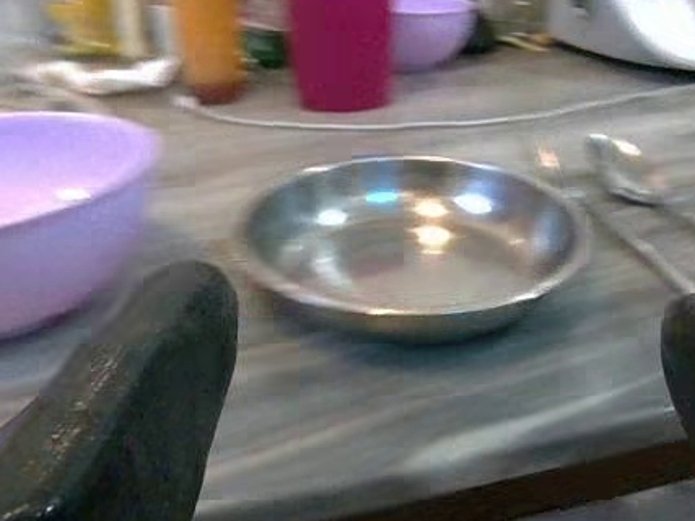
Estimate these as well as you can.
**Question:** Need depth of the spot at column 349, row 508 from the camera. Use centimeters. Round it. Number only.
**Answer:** 22

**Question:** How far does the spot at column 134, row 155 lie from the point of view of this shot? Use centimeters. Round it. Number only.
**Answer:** 30

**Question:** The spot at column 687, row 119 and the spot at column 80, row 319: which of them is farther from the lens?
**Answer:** spot at column 687, row 119

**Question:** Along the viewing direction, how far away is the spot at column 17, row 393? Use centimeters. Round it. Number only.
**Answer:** 25

